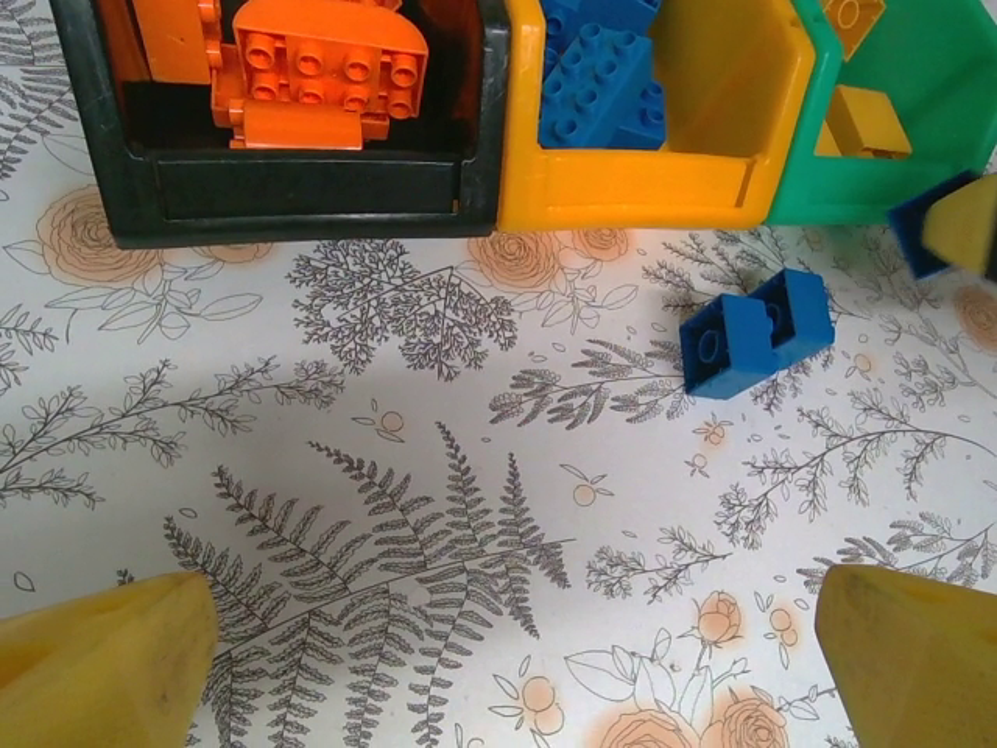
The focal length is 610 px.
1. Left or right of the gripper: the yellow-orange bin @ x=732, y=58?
I'm going with right.
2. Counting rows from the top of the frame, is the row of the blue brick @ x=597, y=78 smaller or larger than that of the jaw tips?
The row number is smaller for the blue brick @ x=597, y=78.
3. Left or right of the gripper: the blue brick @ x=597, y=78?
I'm going with right.
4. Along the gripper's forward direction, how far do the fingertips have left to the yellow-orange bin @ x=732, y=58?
Roughly 0.213 m.
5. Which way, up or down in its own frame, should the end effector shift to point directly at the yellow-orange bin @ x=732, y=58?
Shift up.
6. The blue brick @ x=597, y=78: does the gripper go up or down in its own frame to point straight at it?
Move up.
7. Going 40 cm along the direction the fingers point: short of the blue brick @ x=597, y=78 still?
no
